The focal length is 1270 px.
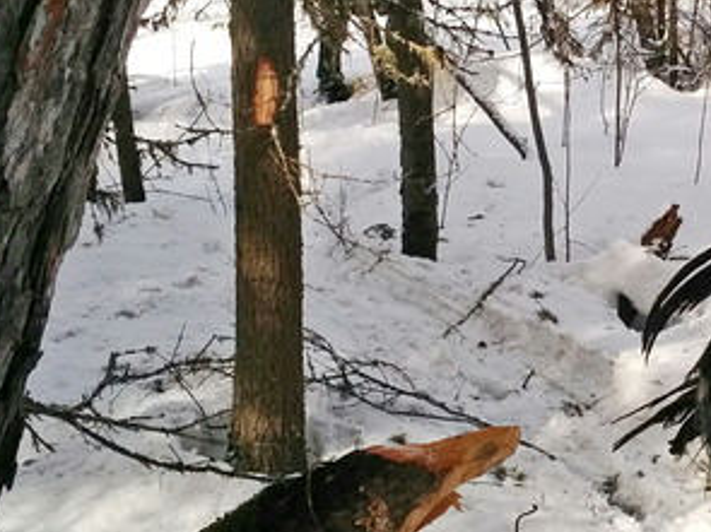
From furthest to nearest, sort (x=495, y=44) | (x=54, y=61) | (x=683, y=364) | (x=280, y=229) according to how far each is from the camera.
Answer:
(x=495, y=44)
(x=683, y=364)
(x=280, y=229)
(x=54, y=61)

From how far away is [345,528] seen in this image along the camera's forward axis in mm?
1432

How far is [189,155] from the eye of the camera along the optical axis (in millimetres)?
13819

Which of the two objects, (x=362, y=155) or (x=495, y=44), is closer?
(x=362, y=155)

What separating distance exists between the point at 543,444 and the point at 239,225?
2091 millimetres

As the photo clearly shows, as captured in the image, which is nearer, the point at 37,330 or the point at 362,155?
the point at 37,330

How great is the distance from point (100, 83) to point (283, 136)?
177 inches

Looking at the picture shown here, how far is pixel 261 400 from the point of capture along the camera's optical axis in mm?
5883

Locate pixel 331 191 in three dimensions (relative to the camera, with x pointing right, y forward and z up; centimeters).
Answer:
(-17, 1142, 66)

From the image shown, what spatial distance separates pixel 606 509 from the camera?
603 cm

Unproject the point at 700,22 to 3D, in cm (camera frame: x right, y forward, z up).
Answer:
(366, 1320, 262)

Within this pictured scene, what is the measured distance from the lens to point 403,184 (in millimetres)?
9174

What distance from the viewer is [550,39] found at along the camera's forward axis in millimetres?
5407

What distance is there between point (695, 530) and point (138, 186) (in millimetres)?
6294

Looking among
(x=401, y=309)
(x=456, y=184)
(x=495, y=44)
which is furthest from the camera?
(x=495, y=44)

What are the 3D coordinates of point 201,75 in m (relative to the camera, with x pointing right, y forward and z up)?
(-2.03, 18.47, 2.65)

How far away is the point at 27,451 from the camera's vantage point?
6.55m

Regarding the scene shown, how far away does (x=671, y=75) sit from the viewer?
14.8m

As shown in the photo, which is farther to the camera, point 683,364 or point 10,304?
point 683,364

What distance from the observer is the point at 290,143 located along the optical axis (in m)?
5.50

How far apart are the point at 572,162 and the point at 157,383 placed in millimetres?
6102

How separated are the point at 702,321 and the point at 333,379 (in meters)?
2.19

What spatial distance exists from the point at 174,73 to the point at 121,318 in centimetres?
1076
